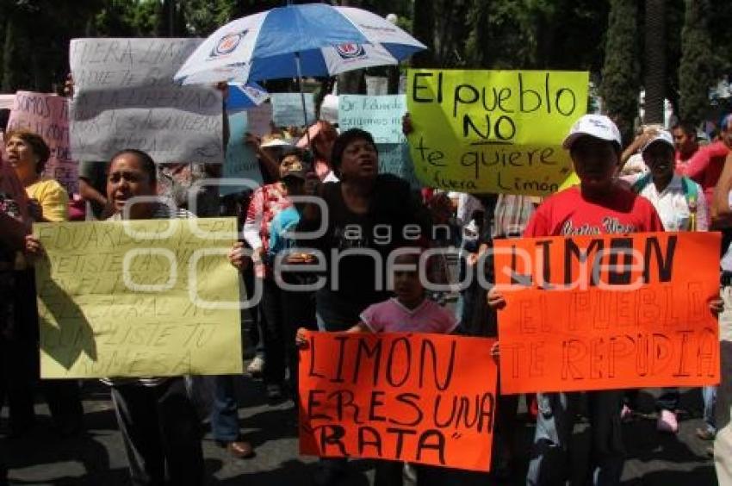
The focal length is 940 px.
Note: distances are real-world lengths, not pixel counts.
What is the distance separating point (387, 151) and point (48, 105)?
2.54 metres

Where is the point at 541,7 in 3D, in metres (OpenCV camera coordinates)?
(5.54, -7.45, 29.59)

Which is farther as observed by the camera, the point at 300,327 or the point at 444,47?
the point at 444,47

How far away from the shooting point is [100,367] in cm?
374

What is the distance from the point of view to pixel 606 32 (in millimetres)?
35719

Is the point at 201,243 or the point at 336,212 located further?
the point at 336,212

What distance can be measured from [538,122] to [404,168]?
184cm

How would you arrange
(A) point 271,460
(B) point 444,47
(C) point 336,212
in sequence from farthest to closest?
(B) point 444,47
(A) point 271,460
(C) point 336,212

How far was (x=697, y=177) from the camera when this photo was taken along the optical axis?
305 inches

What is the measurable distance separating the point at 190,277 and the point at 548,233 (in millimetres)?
1491

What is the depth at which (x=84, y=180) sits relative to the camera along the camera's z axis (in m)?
5.88

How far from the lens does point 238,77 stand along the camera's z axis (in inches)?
226

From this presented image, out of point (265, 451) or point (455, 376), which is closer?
point (455, 376)

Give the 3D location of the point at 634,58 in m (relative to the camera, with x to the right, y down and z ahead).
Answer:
(8.90, -6.13, 31.06)

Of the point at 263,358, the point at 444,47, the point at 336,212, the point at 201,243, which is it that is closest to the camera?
the point at 201,243

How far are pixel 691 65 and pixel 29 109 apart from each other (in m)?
30.6

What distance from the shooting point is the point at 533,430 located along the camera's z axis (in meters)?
5.73

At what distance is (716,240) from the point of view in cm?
373

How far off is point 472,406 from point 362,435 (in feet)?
1.56

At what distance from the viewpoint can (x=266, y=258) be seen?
6156 mm

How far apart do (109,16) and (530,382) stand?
51092mm

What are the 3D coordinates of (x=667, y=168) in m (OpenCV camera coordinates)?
(1.76, -0.43, 5.45)

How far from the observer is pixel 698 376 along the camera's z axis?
3.79 metres
